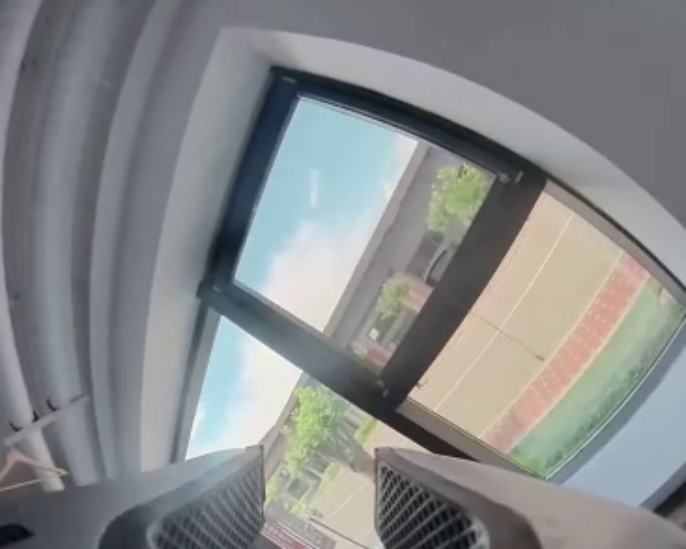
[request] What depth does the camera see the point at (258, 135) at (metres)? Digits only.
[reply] 0.864
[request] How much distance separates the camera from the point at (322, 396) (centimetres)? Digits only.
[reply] 105.6
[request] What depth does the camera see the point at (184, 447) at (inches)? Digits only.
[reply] 56.9
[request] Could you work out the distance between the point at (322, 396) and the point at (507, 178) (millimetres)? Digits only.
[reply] 977
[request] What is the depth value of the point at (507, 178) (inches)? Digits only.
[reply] 28.1
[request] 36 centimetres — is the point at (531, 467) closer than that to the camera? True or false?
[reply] False.
